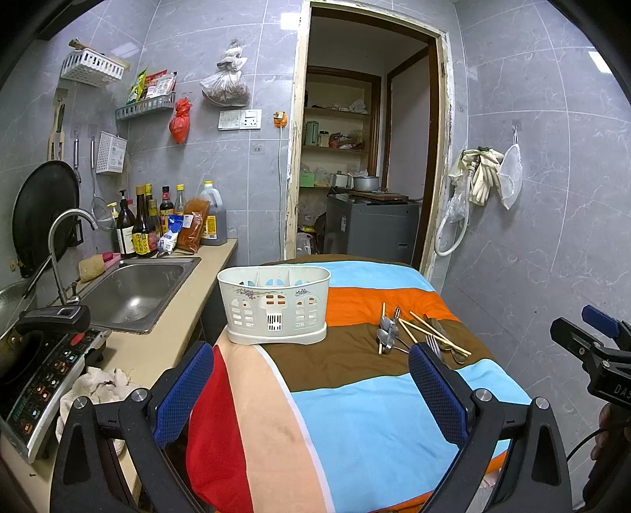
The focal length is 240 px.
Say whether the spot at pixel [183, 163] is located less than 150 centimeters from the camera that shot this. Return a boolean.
true
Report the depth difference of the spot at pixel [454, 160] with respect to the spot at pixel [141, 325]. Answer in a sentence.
The spot at pixel [454, 160] is farther by 52 centimeters.
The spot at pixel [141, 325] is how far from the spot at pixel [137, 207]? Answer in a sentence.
I'd say 52 centimeters.
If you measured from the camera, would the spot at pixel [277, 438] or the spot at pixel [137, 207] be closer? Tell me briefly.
The spot at pixel [277, 438].
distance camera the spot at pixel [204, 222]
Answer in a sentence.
It's 83 centimeters away.
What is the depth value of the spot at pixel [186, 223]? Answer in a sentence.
It's about 81 centimeters away.
